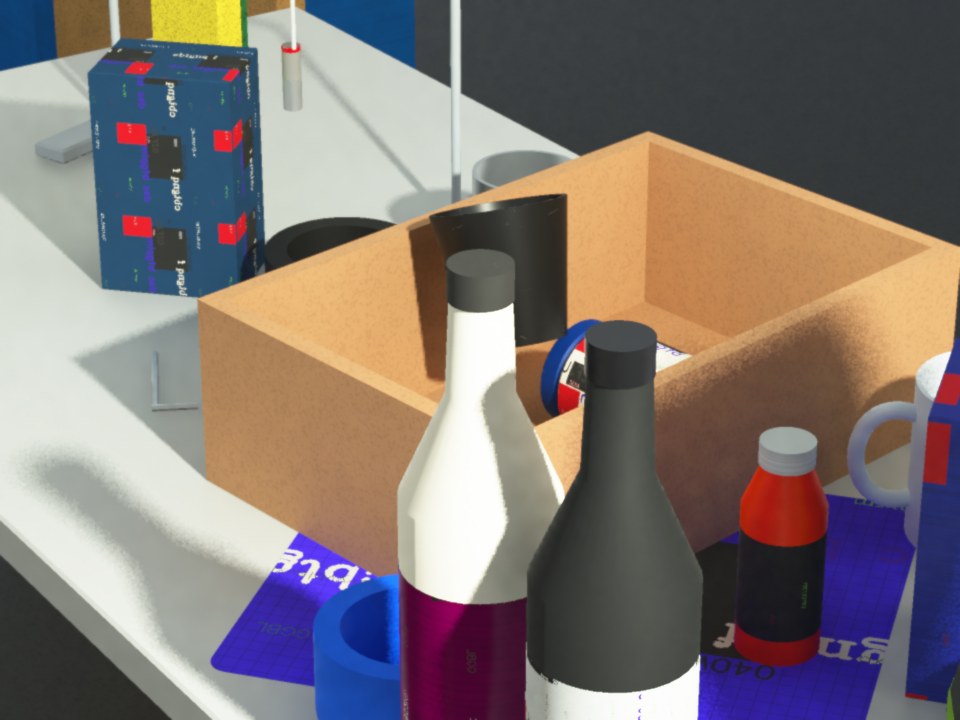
The bottle at (x=781, y=552) is at a depth of 1.42 m.
The range from the camera to the box at (x=177, y=166) is 1.83 m.
The depth gap between point (x=793, y=554) and the farther point (x=742, y=321) is 0.37 m.
The photo places the cup at (x=531, y=250) at a depth of 1.61 m.
